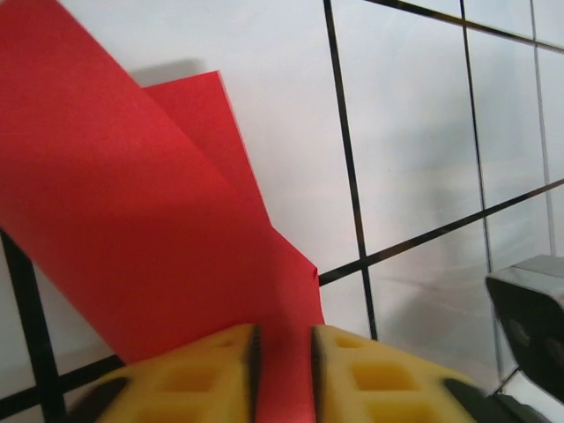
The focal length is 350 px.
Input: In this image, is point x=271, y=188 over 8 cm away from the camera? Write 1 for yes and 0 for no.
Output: 1
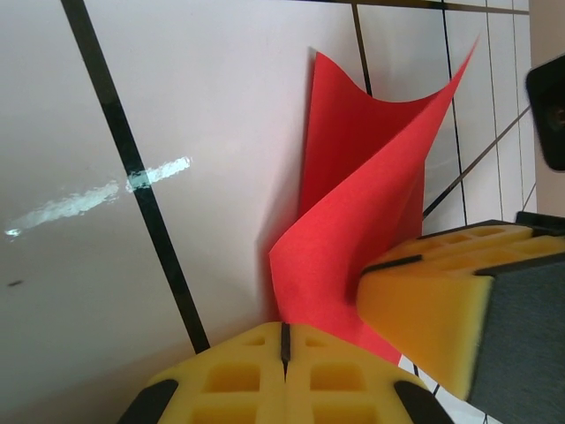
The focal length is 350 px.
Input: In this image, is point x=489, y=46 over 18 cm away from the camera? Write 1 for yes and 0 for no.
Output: 1
